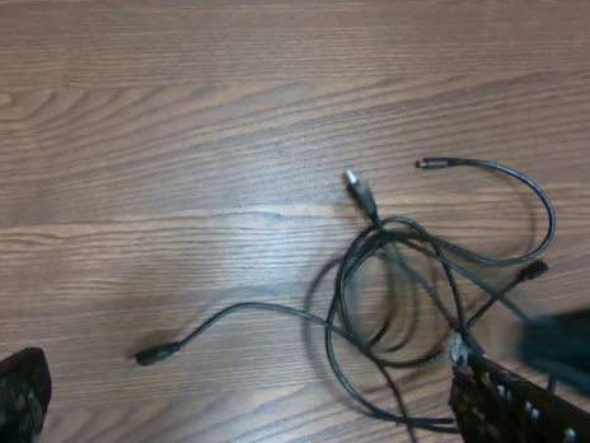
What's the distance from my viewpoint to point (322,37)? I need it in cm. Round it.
42 cm
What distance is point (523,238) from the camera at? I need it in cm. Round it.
43 cm
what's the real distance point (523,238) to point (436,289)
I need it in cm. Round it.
11 cm
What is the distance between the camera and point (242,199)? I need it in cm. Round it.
38 cm
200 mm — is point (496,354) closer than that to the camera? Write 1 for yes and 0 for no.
0
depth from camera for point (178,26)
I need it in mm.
389 mm
